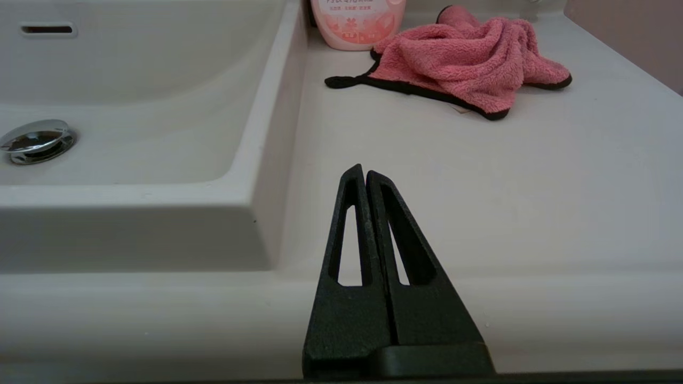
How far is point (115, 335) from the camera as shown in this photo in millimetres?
173

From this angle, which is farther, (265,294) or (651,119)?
(651,119)

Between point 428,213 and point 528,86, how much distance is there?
0.692 ft

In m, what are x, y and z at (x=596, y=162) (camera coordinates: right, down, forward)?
(0.194, -0.026, 0.259)

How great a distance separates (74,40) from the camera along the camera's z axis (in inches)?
15.81

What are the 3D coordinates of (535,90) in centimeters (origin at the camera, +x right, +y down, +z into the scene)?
(19.0, -10.4, 33.4)

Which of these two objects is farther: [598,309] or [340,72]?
[340,72]

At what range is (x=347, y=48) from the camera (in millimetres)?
402

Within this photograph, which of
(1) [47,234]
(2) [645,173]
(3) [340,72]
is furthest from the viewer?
(3) [340,72]

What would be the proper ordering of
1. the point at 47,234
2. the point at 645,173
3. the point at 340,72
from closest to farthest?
the point at 47,234, the point at 645,173, the point at 340,72

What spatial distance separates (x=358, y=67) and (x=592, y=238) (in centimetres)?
27.3

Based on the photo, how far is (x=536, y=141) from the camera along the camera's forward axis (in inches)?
10.95

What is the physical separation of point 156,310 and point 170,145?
8.69 inches

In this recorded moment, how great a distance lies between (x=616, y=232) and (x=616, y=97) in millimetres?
183

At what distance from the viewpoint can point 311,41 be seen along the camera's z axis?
1.383 feet

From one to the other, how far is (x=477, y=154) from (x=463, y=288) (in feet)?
0.403

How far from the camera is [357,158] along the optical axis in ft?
0.878

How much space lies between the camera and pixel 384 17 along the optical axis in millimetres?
381

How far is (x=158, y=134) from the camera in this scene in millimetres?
373

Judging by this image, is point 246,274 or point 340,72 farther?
point 340,72

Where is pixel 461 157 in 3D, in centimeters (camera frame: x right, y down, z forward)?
(9.2, -3.0, 26.7)

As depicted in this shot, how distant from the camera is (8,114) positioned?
1.396 feet

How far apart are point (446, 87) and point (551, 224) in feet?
0.497
